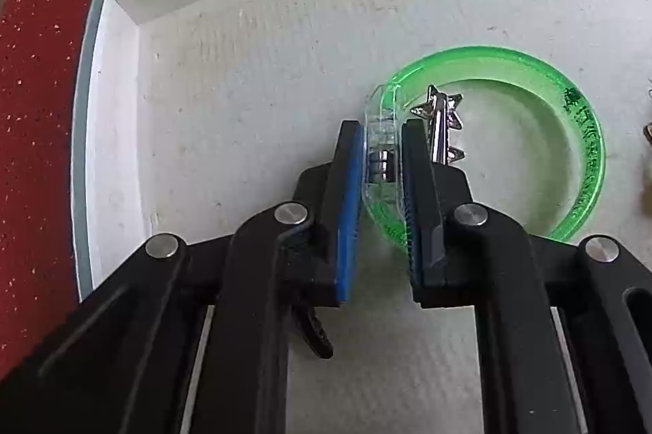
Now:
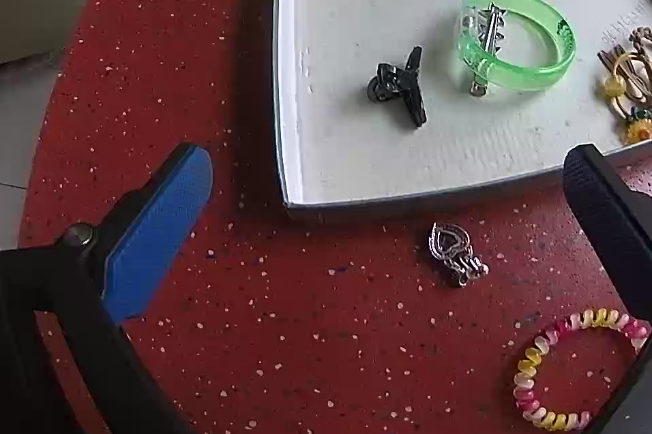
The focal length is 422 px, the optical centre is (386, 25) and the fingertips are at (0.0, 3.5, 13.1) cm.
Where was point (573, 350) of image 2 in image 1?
out of view
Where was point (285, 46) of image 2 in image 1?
[111, 219]
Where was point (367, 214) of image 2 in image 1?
out of view
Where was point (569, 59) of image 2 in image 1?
[598, 181]
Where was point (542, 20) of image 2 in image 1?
[533, 86]
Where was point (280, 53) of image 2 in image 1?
[92, 237]
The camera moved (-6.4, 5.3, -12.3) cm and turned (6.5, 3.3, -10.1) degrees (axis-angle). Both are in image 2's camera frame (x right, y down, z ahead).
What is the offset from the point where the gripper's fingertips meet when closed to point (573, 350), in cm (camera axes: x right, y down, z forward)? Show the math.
Same point in image 1: out of view, so can't triangulate
Estimated depth ≈ 13.8 cm
Right of the camera ≈ 8.7 cm
Down from the camera ≈ 15.2 cm
Offset = (right, down, depth) - fingertips = (8.7, 15.2, 13.8) - (0.0, 3.5, 13.1) = (8.7, 11.7, 0.7) cm
Between the fingers? no
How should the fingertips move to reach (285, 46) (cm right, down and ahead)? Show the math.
Same point in image 1: (111, 219)
Lens distortion: too large to triangulate
Estimated depth ≈ 22.7 cm
Right of the camera = (x - centre x) * depth / focal length = (285 - 386) * 22.7 / 422 = -5.4 cm
Down from the camera = (y - centre y) * depth / focal length = (46 - 25) * 22.7 / 422 = 1.1 cm
Offset = (right, down, depth) - fingertips = (-5.4, 1.1, 22.7) - (0.0, 3.5, 13.1) = (-5.4, -2.4, 9.6) cm
Between the fingers? no
